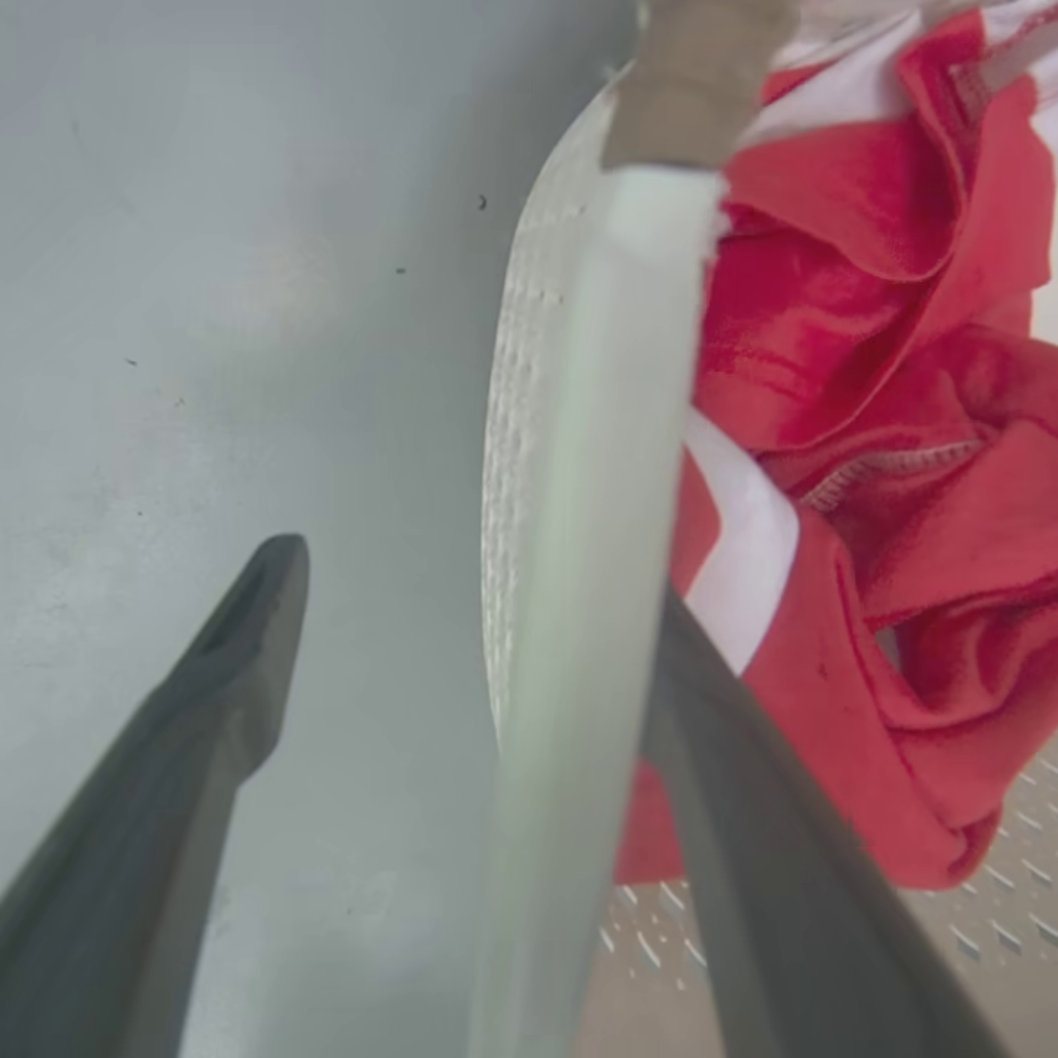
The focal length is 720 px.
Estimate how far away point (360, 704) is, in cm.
25.8
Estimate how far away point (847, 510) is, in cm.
15.9
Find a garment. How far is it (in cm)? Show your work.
Location: (958, 497)
Endpoints: (831, 59), (1016, 773)
Size in pixels = √((1016 - 831)² + (773 - 59)²) = 738 px
Physical size ≈ 16.0 cm
Depth = focal length × physical size / size in pixels = 720 × 16.0 / 738 = 15.6 cm
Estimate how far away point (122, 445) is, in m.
0.23
